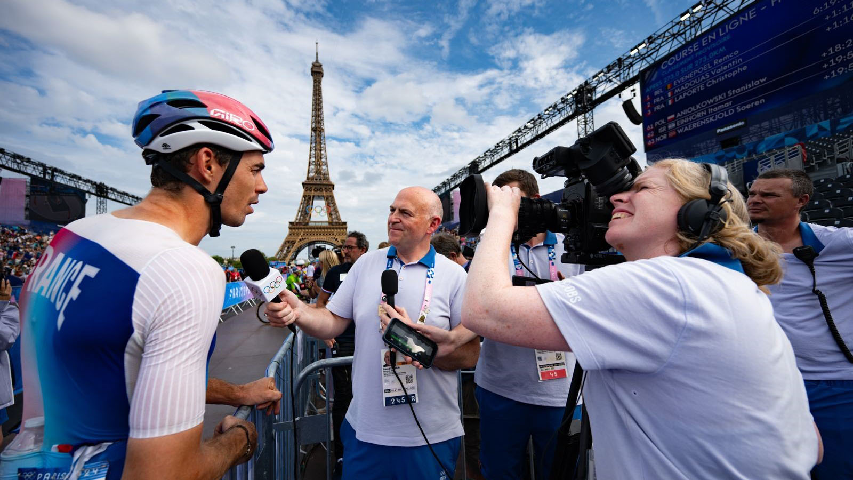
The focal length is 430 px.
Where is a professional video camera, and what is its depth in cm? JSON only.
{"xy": [578, 200], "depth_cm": 124.1}
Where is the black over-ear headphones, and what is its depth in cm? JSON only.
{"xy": [706, 209], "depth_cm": 88.0}
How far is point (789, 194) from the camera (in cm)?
182.4
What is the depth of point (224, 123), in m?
1.019
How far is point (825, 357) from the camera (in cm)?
159.7
